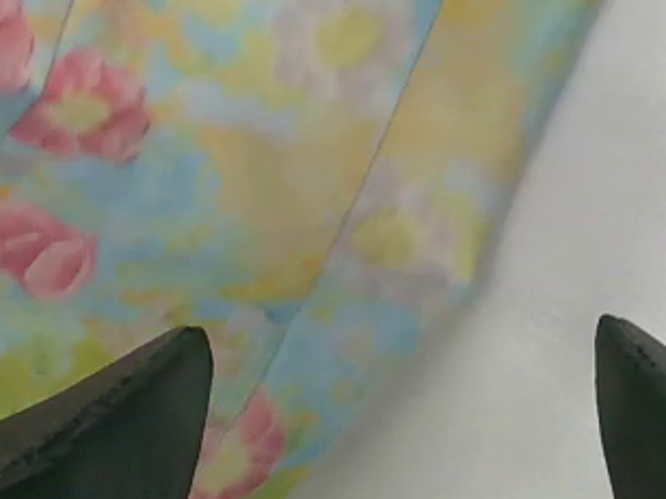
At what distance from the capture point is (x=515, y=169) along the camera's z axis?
0.29 m

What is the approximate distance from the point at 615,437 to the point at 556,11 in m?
0.19

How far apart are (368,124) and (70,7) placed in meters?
0.12

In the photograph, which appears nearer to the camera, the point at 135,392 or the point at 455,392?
the point at 135,392

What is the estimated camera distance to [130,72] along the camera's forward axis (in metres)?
0.33

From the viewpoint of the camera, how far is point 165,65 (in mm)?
324

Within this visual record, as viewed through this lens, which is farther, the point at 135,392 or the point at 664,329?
the point at 664,329

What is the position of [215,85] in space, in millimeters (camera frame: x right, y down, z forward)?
(-42, -60, 319)

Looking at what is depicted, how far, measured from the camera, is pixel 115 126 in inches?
13.11

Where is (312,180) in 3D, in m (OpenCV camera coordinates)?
(-0.007, -0.026, 0.317)

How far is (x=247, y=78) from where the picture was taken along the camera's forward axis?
0.32 meters

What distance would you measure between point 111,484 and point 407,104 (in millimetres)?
217

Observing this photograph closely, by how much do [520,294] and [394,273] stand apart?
47 mm

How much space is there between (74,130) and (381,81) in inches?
4.77

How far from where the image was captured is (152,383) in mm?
122

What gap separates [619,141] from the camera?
0.28 m

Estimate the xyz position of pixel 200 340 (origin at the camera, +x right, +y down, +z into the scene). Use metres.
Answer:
(-0.022, 0.015, 0.146)

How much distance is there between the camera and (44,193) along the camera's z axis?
341 mm

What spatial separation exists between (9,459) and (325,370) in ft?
0.79

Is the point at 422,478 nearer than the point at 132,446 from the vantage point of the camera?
No

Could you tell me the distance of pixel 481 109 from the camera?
0.29m

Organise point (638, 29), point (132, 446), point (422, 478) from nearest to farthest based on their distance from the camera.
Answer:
point (132, 446), point (638, 29), point (422, 478)

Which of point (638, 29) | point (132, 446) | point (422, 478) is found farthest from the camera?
point (422, 478)
